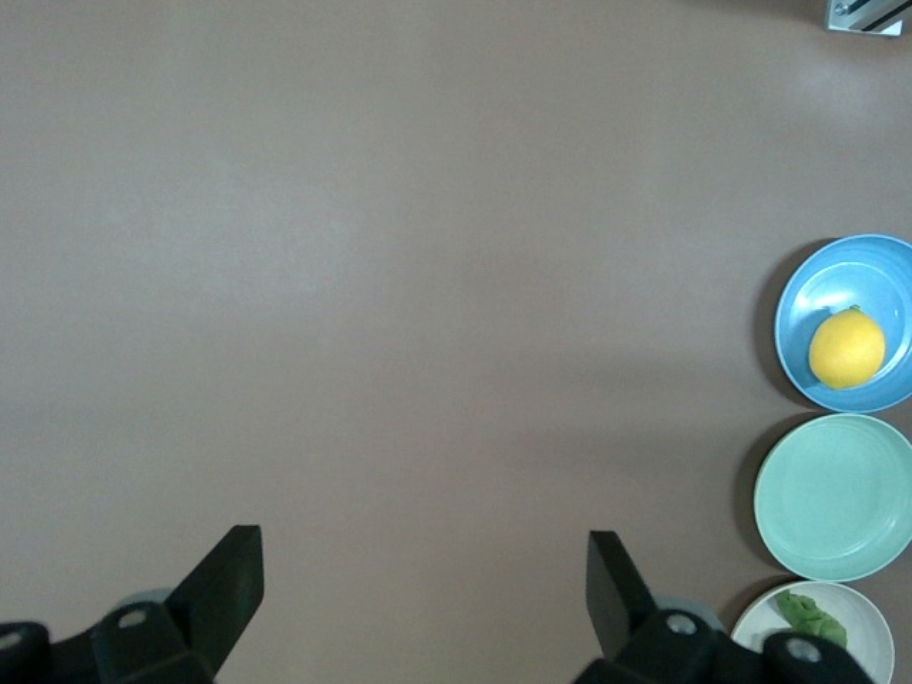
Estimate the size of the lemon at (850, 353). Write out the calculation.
Physical size ≈ 7.2 cm
Edge pixels: (821, 324), (872, 375)
Apparent size = √((872 - 821)² + (375 - 324)²) = 72 px
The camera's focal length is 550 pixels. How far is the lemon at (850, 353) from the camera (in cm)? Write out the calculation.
Depth = focal length × physical size / apparent size = 550 × 7.2 / 72 = 55.0 cm
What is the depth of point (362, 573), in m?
0.632
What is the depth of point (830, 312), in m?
0.619
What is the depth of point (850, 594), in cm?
64.5
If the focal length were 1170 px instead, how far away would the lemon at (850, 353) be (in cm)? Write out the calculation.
Depth = focal length × physical size / apparent size = 1170 × 7.2 / 72 = 117.0 cm
